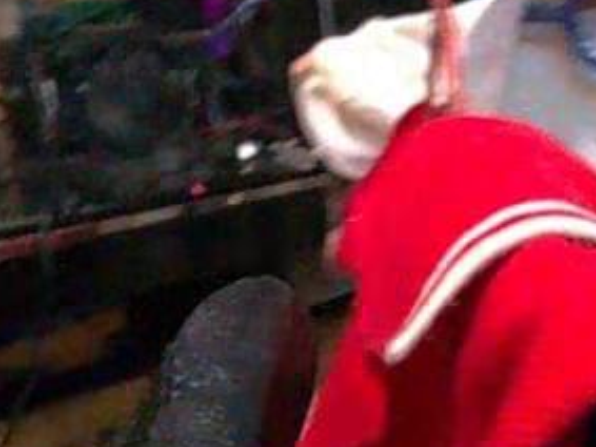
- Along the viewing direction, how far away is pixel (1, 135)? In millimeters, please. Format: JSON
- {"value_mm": 1134}
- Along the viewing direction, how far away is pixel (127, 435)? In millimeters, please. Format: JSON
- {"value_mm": 70}
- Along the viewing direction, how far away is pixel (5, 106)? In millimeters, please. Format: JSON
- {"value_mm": 1051}
